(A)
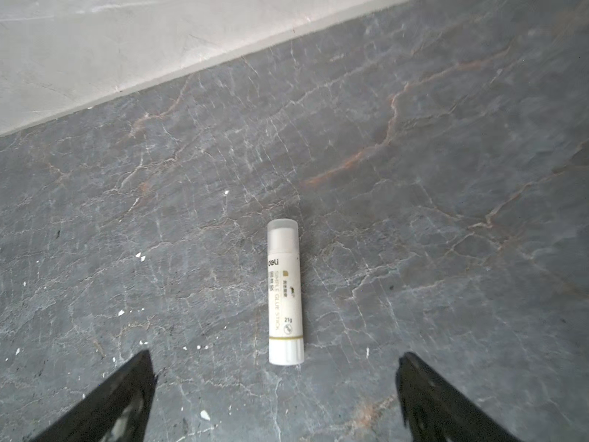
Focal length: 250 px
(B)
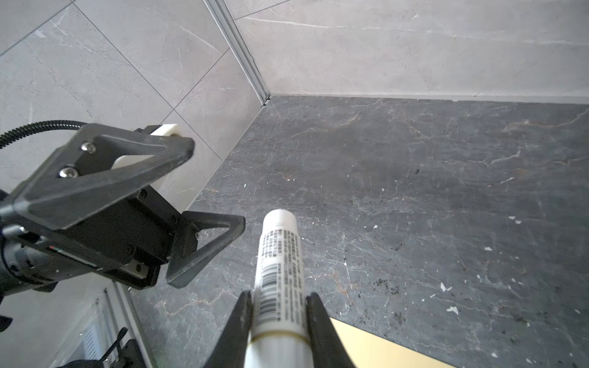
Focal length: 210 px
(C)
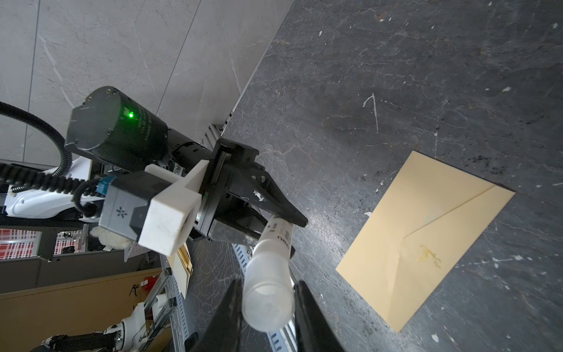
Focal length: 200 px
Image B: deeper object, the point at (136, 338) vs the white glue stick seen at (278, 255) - the point at (136, 338)
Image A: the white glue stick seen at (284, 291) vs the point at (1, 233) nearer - the white glue stick seen at (284, 291)
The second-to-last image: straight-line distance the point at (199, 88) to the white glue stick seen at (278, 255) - 662 mm
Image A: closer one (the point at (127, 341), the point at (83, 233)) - the point at (127, 341)
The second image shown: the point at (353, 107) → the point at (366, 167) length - 184 mm
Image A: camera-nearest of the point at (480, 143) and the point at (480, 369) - the point at (480, 369)
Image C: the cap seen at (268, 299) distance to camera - 89 mm
